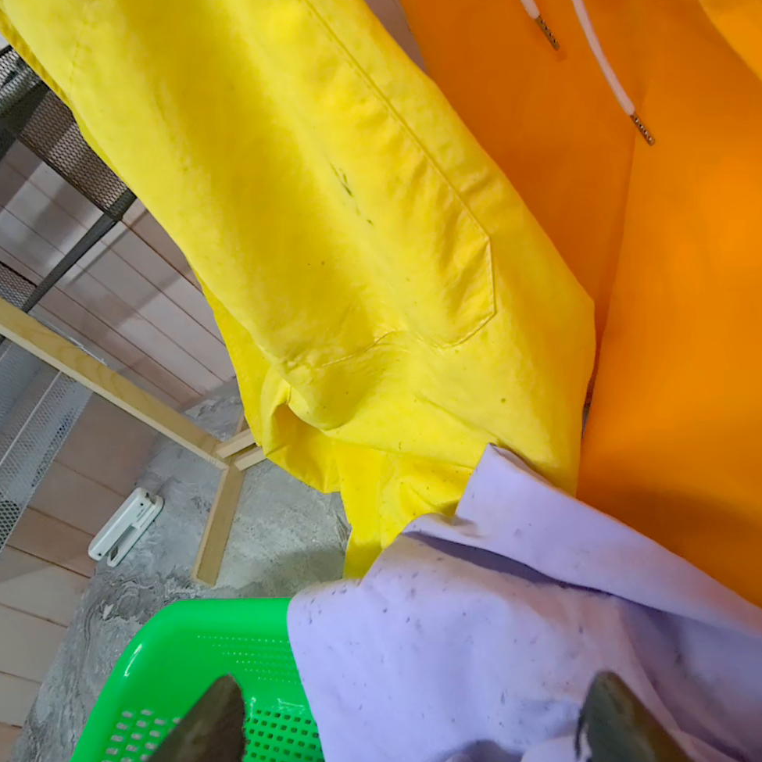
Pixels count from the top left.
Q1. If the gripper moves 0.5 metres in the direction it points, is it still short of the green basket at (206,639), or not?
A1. no

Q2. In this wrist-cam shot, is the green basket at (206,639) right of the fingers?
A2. no

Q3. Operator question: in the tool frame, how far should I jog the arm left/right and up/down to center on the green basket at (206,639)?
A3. left by 0.156 metres / down by 0.223 metres

